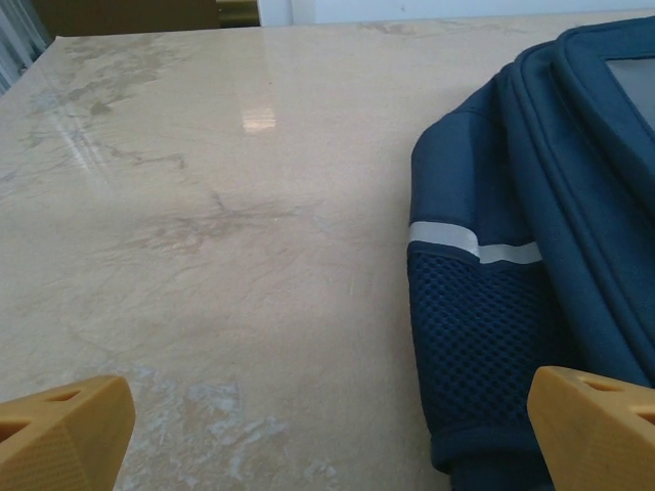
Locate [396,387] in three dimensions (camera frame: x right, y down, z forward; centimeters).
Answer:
(2.9, 5.8, 15.9)

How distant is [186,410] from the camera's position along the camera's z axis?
0.514 ft

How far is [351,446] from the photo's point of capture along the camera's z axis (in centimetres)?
14.6

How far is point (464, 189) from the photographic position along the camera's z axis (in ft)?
0.562

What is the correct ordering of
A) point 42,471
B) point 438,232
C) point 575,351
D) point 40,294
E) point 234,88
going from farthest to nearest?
point 234,88 > point 40,294 > point 438,232 > point 575,351 > point 42,471

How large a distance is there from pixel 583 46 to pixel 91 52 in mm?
380

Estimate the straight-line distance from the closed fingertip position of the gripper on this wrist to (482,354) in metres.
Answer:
0.059

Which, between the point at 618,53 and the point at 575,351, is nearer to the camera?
the point at 575,351

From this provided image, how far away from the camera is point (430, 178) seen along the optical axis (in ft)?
0.595

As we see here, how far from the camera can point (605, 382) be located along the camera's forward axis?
8.0 cm

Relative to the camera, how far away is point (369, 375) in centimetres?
16.2

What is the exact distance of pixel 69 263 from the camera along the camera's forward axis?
0.674 feet

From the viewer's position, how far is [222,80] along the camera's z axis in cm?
31.5

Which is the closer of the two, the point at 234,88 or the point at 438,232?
the point at 438,232

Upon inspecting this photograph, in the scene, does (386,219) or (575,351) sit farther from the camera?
(386,219)

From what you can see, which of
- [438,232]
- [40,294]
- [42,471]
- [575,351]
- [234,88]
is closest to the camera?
[42,471]

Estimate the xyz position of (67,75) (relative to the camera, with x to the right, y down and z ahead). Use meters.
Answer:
(-0.215, -0.141, 0.331)

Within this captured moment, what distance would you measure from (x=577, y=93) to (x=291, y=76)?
21.2 cm

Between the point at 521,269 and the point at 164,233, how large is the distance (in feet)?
0.573

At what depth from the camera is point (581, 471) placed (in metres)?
0.076

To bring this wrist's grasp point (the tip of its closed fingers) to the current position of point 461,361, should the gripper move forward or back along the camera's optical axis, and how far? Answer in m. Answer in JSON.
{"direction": "forward", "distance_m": 0.031}

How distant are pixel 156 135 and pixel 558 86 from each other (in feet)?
0.789

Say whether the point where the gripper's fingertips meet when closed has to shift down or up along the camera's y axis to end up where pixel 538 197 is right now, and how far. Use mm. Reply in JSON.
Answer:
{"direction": "up", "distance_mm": 51}

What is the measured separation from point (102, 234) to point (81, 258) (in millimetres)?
17

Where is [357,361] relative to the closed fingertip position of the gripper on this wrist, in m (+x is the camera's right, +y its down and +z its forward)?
(0.014, 0.015, 0.073)

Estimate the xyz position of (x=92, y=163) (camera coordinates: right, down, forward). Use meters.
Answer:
(-0.150, -0.052, 0.257)

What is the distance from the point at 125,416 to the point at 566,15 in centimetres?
46.0
